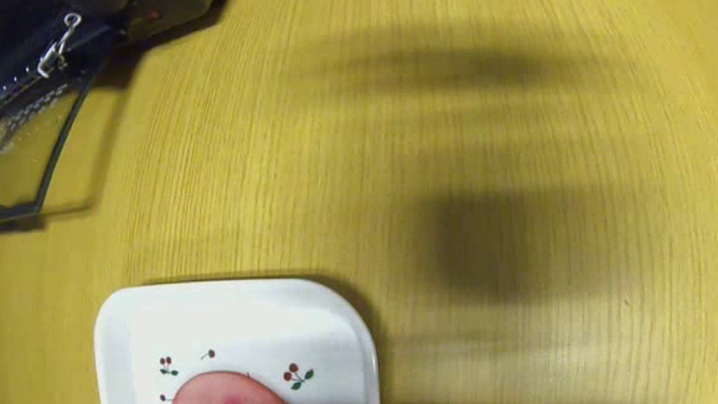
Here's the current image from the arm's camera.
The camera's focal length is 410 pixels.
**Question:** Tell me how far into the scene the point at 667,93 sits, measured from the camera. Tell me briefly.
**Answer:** Along the camera's viewing axis, the point at 667,93 is 138 millimetres out.

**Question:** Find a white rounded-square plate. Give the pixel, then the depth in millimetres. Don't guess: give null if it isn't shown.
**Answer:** 233,338, 160 millimetres

